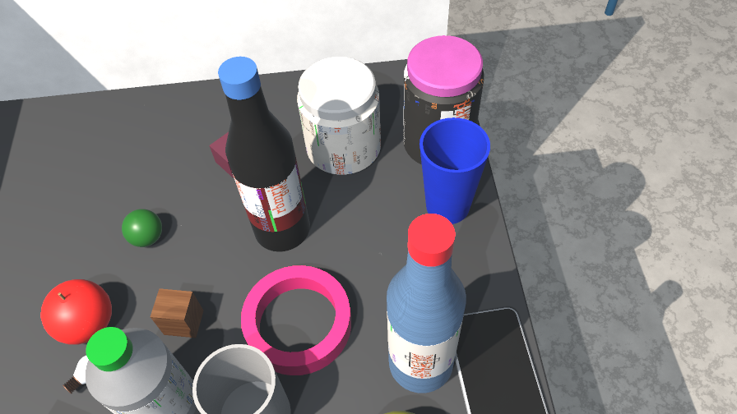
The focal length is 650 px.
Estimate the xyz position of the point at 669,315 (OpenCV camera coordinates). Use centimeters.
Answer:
(72.5, 26.0, 156.6)

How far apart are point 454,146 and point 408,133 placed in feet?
0.220

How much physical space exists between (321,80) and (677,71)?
1694mm

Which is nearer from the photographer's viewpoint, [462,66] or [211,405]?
[211,405]

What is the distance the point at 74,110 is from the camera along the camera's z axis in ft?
2.624

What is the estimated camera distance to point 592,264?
1.650m

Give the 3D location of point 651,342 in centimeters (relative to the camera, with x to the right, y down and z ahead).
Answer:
(66.4, 32.0, 153.0)

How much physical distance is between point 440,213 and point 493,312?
11.5 cm

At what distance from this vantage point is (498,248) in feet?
2.200

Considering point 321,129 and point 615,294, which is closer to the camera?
point 321,129

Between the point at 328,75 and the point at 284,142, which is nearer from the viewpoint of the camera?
the point at 284,142

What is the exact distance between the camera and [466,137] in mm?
643

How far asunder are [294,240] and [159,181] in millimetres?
184

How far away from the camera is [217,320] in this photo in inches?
25.11

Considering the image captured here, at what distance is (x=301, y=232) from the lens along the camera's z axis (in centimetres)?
66.9

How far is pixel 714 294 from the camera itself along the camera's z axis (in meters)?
1.591

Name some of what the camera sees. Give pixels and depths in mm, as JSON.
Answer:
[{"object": "jar", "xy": [340, 115], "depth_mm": 646}, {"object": "block", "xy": [177, 313], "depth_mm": 597}]

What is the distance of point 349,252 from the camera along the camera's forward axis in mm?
674
